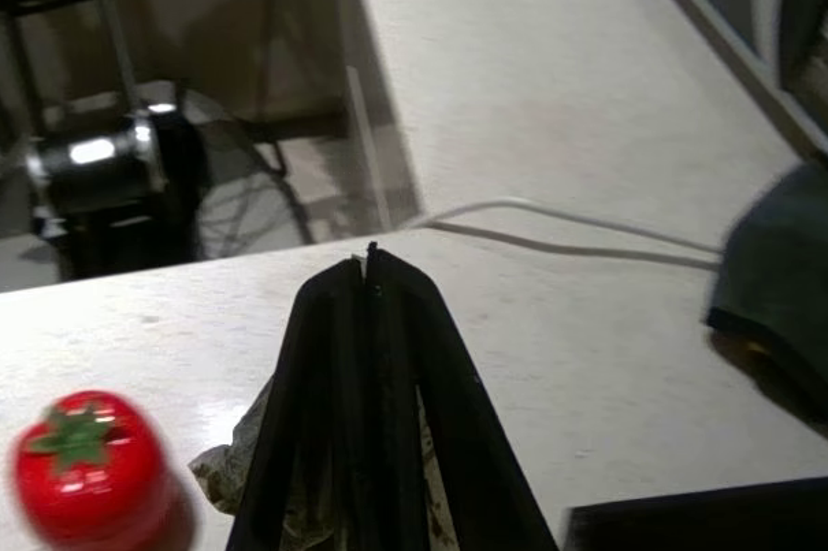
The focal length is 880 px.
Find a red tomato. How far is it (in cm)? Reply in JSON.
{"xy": [88, 477], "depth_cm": 39.0}
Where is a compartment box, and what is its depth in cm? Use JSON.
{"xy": [798, 538], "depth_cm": 30.7}
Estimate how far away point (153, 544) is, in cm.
43.3
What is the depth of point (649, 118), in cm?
59.6
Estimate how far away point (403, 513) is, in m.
0.087
